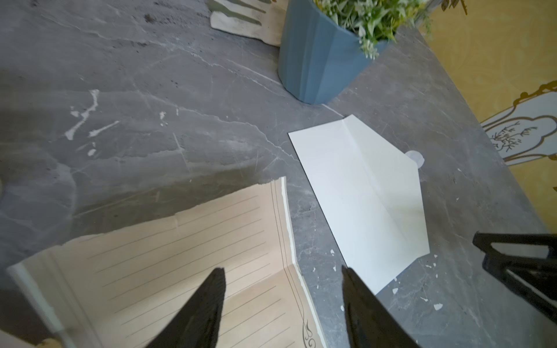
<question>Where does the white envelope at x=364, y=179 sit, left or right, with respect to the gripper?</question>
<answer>right</answer>
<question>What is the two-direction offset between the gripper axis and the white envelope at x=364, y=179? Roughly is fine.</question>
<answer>right by 13 centimetres and down by 6 centimetres</answer>
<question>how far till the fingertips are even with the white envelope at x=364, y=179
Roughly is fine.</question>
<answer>about 19 centimetres</answer>
